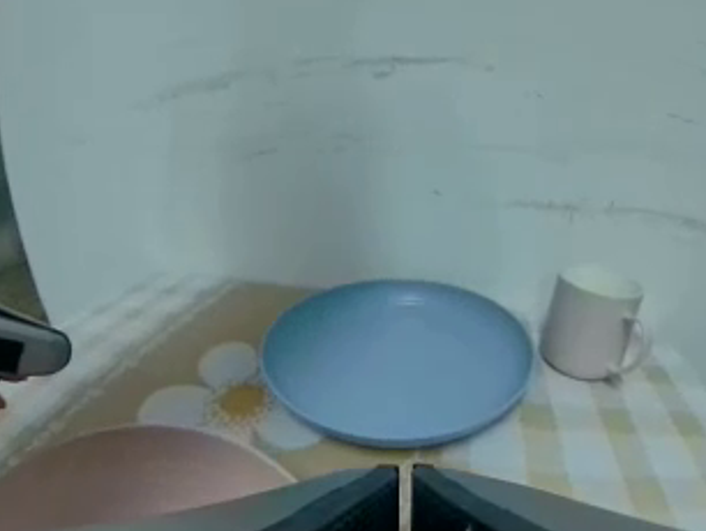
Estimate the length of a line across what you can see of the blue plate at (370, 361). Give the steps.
Physical size: about 23.7 cm
Edge pixels: (261, 363), (531, 363)
Size in the image = 531 - 261 = 270 px
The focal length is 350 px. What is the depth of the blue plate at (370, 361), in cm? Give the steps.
Depth = focal length * physical size / size in the image = 350 * 23.7 / 270 = 30.7 cm
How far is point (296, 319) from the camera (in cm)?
35.2
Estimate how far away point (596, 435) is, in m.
0.24
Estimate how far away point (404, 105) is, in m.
0.36
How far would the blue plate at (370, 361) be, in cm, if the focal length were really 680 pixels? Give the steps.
Depth = focal length * physical size / size in the image = 680 * 23.7 / 270 = 59.7 cm
